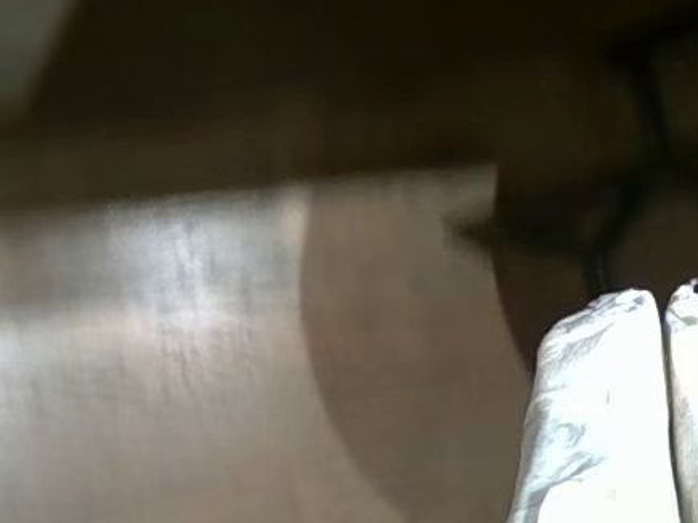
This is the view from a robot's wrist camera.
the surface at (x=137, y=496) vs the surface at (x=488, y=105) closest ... surface at (x=137, y=496)
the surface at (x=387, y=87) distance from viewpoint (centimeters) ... 99
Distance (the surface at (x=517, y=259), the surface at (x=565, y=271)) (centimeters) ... 6
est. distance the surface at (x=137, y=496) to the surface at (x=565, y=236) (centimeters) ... 47
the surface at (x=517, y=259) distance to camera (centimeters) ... 102
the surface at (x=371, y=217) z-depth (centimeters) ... 97
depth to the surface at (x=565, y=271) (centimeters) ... 105
